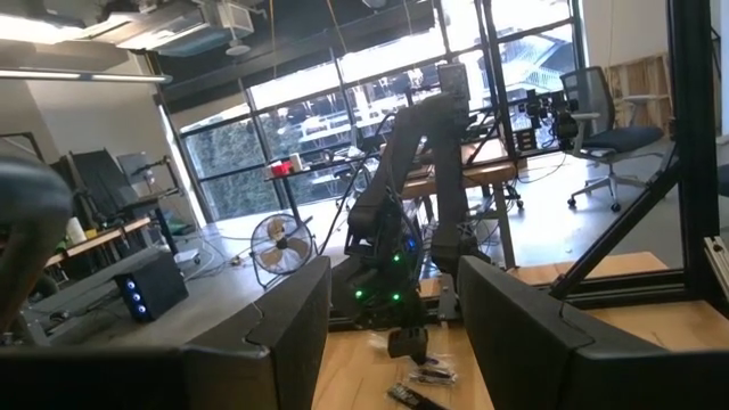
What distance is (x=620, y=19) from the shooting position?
381.4 cm

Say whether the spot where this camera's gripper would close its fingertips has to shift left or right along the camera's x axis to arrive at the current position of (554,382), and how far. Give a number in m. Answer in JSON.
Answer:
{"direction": "right", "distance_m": 0.022}

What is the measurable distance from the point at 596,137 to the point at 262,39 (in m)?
4.04

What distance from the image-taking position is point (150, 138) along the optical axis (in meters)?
4.94

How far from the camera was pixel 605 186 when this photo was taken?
338.9cm

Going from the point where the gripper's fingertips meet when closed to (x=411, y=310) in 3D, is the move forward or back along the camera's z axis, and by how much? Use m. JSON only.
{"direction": "forward", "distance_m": 0.478}

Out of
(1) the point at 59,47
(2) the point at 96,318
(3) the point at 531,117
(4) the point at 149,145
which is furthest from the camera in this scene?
(4) the point at 149,145

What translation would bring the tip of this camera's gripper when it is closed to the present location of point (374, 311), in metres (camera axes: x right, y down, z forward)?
(0.002, 0.143, 0.472)

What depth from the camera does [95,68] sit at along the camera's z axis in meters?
4.39

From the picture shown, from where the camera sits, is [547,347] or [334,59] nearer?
[547,347]

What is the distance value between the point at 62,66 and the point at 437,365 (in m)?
5.29

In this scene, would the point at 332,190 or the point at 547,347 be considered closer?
the point at 547,347

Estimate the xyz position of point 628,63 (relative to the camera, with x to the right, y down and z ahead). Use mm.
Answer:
(2775, -1544, 3872)

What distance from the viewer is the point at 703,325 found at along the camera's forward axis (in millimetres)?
543

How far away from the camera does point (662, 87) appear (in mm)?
3832

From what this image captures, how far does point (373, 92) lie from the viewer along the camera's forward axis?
4502mm

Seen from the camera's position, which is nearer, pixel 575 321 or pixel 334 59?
pixel 575 321

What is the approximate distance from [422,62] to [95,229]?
12.240 feet

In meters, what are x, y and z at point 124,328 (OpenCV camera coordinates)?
(-2.237, 1.109, 3.377)

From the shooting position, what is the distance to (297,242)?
3.56 metres

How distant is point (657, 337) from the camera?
1.776ft

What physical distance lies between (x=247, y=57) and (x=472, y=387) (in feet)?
16.86

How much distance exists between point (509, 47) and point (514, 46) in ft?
0.15

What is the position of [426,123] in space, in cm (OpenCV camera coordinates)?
(9.8, -14.0, 60.6)

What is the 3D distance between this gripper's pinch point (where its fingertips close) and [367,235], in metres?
0.44

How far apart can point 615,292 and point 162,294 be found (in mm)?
3704

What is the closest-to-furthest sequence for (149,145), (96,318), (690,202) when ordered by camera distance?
(690,202)
(96,318)
(149,145)
